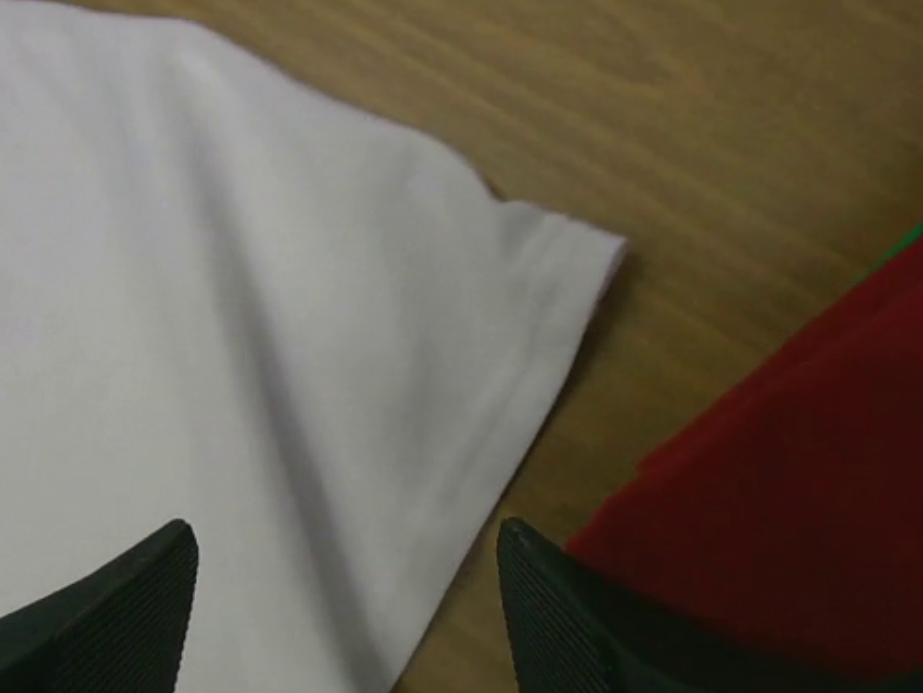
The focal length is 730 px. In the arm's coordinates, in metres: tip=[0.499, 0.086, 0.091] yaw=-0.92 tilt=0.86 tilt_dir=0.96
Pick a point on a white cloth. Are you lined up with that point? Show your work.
White cloth: at (110, 282)
Where the gripper would land if it went straight down: (433, 488)
Offset right in the picture ~ -0.114 m
Offset up in the picture ~ 0.068 m
Picture right, in the arm's axes = (cos(yaw), sin(yaw)) = (cos(-0.92), sin(-0.92)) = (0.606, -0.796)
Picture up, in the arm's axes = (-sin(yaw), cos(yaw)) = (0.796, 0.606)
Move = offset right * picture right + offset up * picture up = -0.114 * (0.606, -0.796) + 0.068 * (0.796, 0.606) = (-0.015, 0.132) m
Goal = tip + move = (0.499, 0.086) + (-0.015, 0.132) = (0.484, 0.218) m
Length of the move = sqrt((-0.015)**2 + 0.132**2) = 0.133 m
Lined up (within 0.02 m)? 0.133 >= 0.02, so no
